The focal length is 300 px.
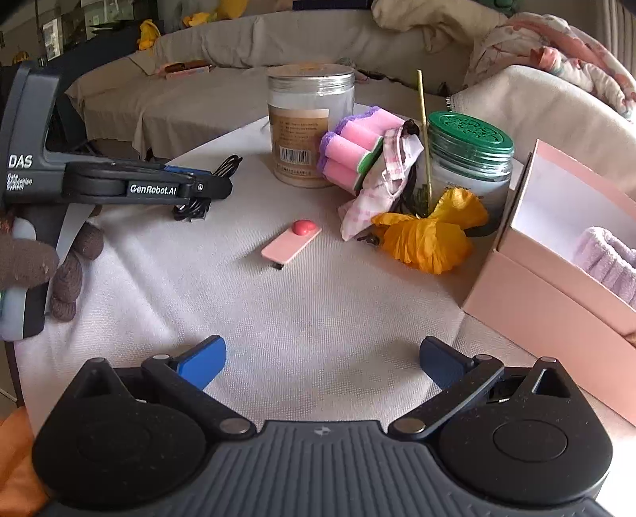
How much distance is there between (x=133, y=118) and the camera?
2.795ft

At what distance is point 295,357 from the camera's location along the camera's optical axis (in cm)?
15.2

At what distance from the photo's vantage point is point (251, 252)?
0.668ft

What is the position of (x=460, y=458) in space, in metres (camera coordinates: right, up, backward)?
(0.026, -0.036, -0.043)

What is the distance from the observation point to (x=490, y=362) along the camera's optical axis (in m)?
0.08

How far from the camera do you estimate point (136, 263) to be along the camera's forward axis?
0.20 metres

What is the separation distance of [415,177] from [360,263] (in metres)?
0.07

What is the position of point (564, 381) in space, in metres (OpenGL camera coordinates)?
(0.074, -0.035, -0.063)

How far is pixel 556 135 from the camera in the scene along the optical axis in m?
0.25

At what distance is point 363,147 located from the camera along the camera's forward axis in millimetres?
176

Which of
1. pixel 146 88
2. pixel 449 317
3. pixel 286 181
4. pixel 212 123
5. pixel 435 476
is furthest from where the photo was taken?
pixel 146 88

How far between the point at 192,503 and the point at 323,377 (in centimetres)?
11.5

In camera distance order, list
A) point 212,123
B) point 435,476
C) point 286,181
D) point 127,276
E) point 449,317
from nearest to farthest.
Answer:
1. point 435,476
2. point 449,317
3. point 127,276
4. point 286,181
5. point 212,123

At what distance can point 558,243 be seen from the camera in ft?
0.69

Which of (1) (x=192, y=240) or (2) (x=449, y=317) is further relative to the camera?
(1) (x=192, y=240)

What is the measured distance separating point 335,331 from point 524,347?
0.12 meters

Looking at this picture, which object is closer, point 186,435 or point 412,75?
point 186,435

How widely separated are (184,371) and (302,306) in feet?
0.30

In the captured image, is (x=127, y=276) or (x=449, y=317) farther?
(x=127, y=276)

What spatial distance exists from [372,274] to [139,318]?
156mm

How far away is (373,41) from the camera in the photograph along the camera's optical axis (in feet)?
2.59

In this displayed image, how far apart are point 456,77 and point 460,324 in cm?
90.3

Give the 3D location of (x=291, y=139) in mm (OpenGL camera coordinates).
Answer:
(-24, 104, -222)
